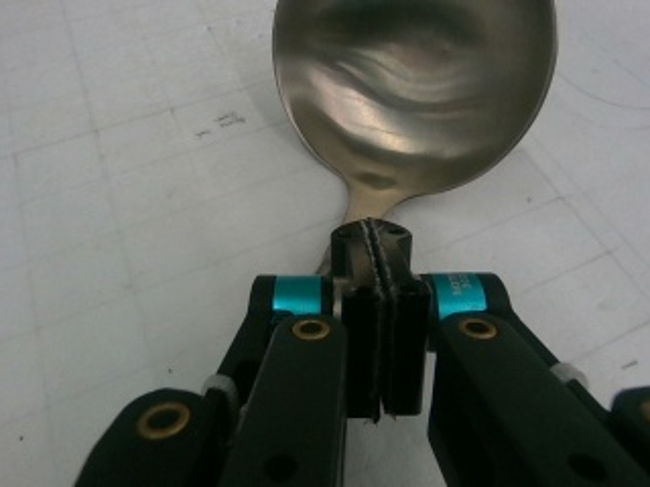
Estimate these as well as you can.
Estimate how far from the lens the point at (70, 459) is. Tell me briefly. Its depth is about 9.1 centimetres.
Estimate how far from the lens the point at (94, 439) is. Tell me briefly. Its depth is about 9.3 centimetres.
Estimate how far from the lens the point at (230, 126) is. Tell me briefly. Its depth is about 13.8 centimetres.
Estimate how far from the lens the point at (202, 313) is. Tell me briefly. Its depth is about 10.7 centimetres.
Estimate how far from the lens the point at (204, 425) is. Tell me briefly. Its depth is about 5.4 centimetres.
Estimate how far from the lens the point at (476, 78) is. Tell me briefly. Its depth is about 9.9 centimetres.
